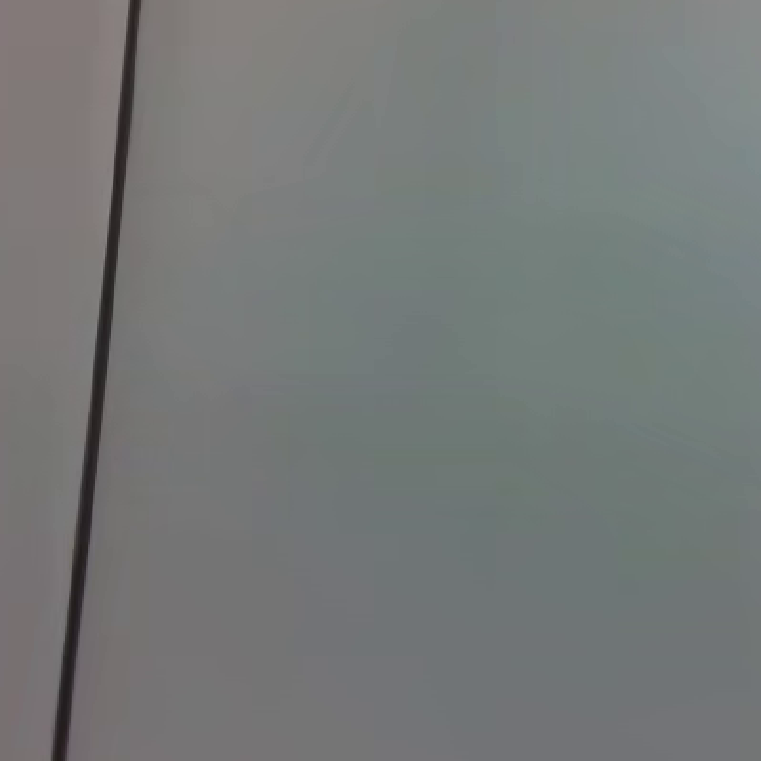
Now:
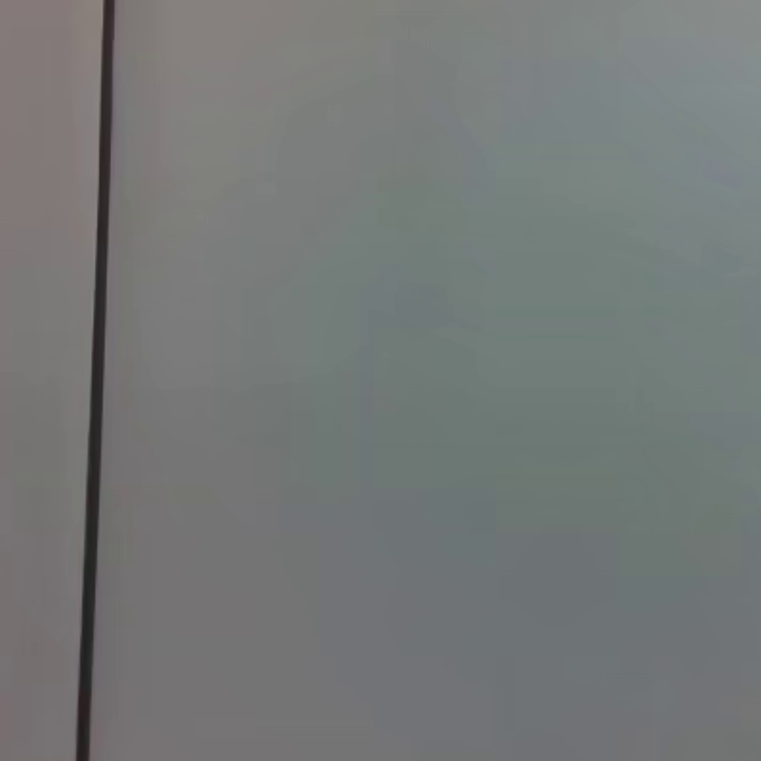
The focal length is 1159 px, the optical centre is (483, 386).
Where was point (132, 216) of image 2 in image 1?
[148, 188]
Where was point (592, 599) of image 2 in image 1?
[619, 623]
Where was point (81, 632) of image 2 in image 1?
[66, 628]
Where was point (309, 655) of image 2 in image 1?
[311, 666]
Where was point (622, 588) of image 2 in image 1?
[652, 613]
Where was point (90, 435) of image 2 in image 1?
[90, 417]
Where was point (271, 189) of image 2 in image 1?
[298, 168]
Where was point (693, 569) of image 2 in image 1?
[729, 596]
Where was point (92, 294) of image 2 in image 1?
[101, 268]
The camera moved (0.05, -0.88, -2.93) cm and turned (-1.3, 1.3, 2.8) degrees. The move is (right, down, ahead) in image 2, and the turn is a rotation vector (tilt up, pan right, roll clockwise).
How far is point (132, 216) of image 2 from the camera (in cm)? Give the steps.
Same point in image 1: (148, 188)
Lens distortion: small
With the camera's turn undone = (148, 188) rotated by (1.3, -1.3, -2.8) degrees = (108, 177)
Parallax in y = 177 - 216 = -39 px
Pixels from centre = 177 - 386 = -209 px
Depth = (focal length * move down - pixels from centre * move ahead) / parallax = (1159 * (-0.88) - (-209) * (-2.93)) / (-39) = (-1019.92 - 612.37) / (-39) = -1632.29 / (-39) = 41.9 cm
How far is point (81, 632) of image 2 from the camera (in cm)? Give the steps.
Same point in image 1: (66, 628)
Lens distortion: small
With the camera's turn undone = (66, 628) rotated by (1.3, -1.3, -2.8) degrees = (50, 623)
Parallax in x = 50 - 81 = -31 px
Pixels from centre = 50 - 483 = -433 px
Depth = (focal length * move right - pixels from centre * move ahead) / parallax = (1159 * 0.05 - (-433) * (-2.93)) / (-31) = (57.95 - 1268.69) / (-31) = -1210.74 / (-31) = 39.1 cm
